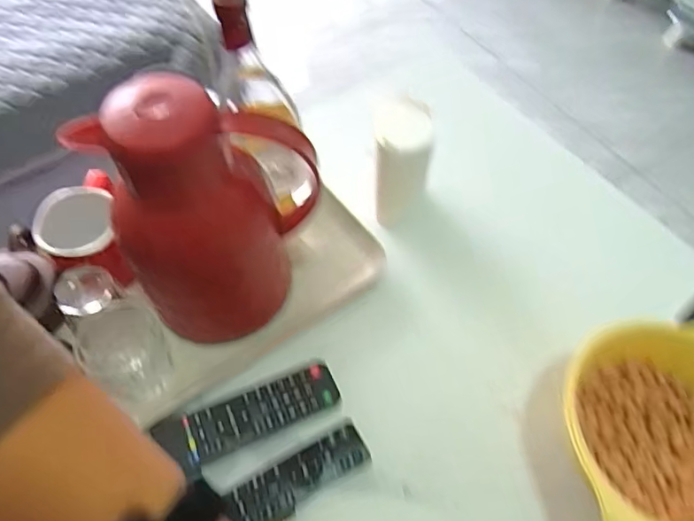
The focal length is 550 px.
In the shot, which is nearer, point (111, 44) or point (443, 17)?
point (111, 44)

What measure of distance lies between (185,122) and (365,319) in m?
0.27

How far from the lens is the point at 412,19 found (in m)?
1.63

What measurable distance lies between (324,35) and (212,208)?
1346 mm

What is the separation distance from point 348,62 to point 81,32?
83.8cm

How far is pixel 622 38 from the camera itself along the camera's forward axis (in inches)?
70.12

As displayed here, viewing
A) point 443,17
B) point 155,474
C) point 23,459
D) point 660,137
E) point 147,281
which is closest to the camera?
point 23,459

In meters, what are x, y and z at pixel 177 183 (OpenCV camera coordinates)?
(-0.122, -0.055, 0.397)

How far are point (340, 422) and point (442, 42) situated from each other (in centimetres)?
138.0

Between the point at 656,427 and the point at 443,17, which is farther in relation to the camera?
the point at 443,17

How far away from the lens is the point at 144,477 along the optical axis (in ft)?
0.71

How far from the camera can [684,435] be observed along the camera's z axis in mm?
465

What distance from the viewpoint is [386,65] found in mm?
1610

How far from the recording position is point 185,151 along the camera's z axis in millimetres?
386

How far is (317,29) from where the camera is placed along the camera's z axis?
1592 mm

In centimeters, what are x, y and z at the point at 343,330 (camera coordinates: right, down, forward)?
(-0.4, 7.1, 55.6)

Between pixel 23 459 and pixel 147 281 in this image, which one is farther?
pixel 147 281

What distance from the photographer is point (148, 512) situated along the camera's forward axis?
213 millimetres

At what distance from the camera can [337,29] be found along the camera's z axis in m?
1.62

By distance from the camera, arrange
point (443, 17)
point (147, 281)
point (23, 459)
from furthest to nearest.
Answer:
point (443, 17) → point (147, 281) → point (23, 459)

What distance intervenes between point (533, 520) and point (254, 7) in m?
1.56

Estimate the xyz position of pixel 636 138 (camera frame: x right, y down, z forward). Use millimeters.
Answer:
(760, -320, 1427)

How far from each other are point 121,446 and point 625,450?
1.336 ft
